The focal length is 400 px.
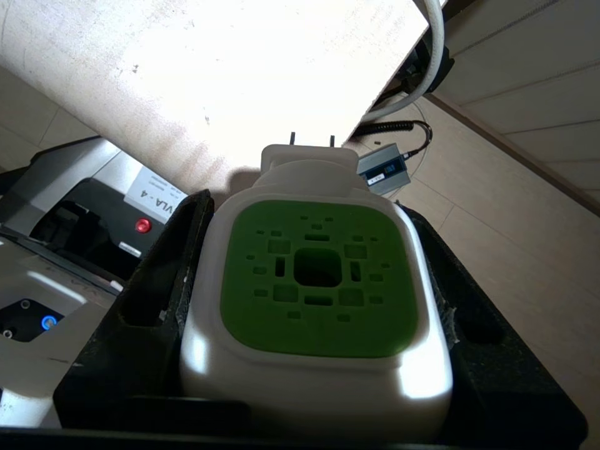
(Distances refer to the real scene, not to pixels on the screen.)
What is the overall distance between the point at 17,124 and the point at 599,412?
1.596 metres

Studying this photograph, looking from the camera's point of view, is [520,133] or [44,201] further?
[520,133]

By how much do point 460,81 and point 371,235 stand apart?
85.9 cm

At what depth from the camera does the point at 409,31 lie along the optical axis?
0.776ft

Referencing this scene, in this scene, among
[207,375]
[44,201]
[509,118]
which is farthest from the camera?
[509,118]

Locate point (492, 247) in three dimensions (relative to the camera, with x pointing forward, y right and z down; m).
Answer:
(1.056, 0.476, 0.056)

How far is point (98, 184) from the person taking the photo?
674 millimetres

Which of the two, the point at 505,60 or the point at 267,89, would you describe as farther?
the point at 505,60

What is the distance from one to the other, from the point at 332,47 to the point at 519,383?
0.196m

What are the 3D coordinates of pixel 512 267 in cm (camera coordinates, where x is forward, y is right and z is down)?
(106.5, 52.7, 10.7)

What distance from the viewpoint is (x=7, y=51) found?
8.15 inches

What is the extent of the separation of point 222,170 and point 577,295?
114.6 cm

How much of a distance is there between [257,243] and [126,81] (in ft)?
0.547

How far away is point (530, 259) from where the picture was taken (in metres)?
1.066

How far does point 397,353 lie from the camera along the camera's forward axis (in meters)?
0.077

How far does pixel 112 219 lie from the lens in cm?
67.6

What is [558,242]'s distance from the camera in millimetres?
1067

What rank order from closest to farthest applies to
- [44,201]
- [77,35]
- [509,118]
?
1. [77,35]
2. [44,201]
3. [509,118]

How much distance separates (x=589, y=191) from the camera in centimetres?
98.1

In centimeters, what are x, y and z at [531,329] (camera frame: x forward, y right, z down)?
(108.8, 58.7, 26.5)

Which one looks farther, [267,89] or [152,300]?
[267,89]

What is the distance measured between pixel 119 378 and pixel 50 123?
3.257 ft

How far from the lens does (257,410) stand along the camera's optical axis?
0.074m
